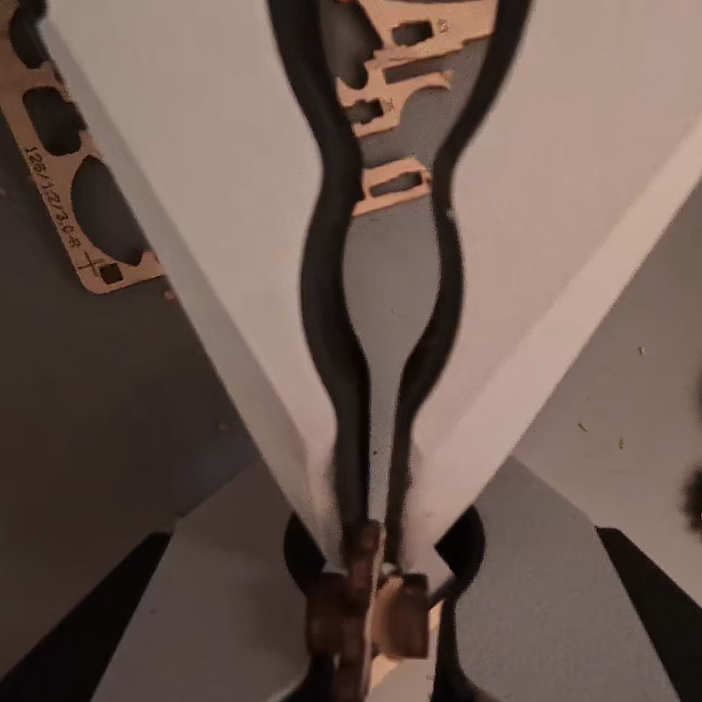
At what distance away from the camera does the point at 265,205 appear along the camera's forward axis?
0.196 ft

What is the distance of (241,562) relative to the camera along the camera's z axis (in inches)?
3.40

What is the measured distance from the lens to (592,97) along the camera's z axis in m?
0.05

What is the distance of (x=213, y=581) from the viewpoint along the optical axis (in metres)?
0.08

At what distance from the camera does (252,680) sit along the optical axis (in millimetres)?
67

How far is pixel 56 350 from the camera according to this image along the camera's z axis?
0.16 metres

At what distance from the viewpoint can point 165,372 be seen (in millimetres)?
166

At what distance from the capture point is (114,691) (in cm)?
6.7
